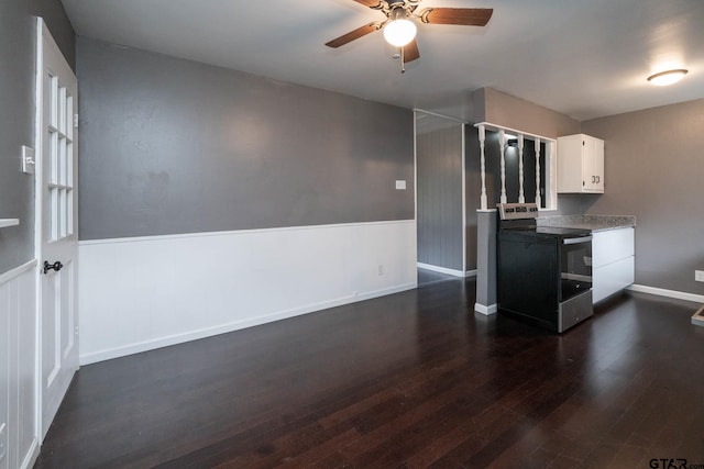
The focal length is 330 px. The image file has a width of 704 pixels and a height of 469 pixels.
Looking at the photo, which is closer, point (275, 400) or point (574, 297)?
point (275, 400)

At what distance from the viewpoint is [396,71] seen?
3.07m

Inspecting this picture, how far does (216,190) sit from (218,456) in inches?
83.3

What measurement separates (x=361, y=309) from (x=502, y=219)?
181cm

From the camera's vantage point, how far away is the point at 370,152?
4.01m

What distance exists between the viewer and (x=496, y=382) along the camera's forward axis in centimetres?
216

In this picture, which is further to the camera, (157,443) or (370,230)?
(370,230)

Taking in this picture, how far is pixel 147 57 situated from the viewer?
263 cm

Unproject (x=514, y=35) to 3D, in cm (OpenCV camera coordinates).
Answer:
(118, -144, 237)

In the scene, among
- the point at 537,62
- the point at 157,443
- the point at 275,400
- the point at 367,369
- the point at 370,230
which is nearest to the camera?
the point at 157,443

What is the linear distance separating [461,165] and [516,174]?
0.83 metres

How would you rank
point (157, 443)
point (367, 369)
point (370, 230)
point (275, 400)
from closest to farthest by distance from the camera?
point (157, 443), point (275, 400), point (367, 369), point (370, 230)

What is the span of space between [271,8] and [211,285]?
87.8 inches

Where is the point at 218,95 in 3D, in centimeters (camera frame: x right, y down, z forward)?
(-120, -126, 295)

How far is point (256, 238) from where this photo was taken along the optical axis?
126 inches

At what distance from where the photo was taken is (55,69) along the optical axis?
186cm

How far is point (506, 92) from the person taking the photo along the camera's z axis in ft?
11.6

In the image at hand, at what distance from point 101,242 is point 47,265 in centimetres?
83

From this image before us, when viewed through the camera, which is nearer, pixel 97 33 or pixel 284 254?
pixel 97 33

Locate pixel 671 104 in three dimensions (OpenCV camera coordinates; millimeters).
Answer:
(3870, -1572, 3961)

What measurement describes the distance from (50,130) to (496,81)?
3566mm

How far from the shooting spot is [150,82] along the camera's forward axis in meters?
2.63

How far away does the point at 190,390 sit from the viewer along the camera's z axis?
2.12 m
